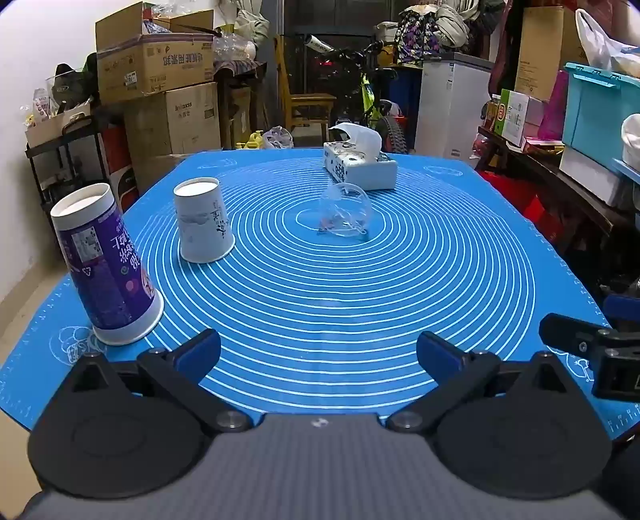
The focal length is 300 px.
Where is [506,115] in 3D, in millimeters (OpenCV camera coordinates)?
(762, -598, 945)

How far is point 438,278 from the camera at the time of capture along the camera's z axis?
29.8cm

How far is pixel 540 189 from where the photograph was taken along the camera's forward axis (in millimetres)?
867

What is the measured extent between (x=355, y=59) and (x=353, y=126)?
1.251m

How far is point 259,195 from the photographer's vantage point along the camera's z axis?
0.453 m

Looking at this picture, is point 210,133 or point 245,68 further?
point 245,68

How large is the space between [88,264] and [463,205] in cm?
50.6

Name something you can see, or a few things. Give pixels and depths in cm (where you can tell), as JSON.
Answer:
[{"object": "white cabinet", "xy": [452, 104], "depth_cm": 130.0}, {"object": "white paper cup", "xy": [202, 220], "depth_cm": 28.9}, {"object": "blue mat", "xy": [320, 304], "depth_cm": 26.6}, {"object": "clear plastic cup", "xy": [346, 212]}, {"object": "purple paper cup", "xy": [106, 266], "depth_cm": 18.2}, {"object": "teal bin", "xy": [600, 112]}]

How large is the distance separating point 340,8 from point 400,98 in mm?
1409

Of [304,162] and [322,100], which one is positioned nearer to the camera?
[304,162]

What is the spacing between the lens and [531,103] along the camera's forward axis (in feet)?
2.524

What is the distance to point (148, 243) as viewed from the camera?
0.342 meters

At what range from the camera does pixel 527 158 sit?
817mm

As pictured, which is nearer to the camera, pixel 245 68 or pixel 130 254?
pixel 130 254

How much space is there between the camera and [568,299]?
266mm

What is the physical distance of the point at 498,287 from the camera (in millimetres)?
286

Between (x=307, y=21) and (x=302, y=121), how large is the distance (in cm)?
145.5

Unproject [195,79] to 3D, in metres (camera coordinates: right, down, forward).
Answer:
(-0.520, -0.750, 0.987)
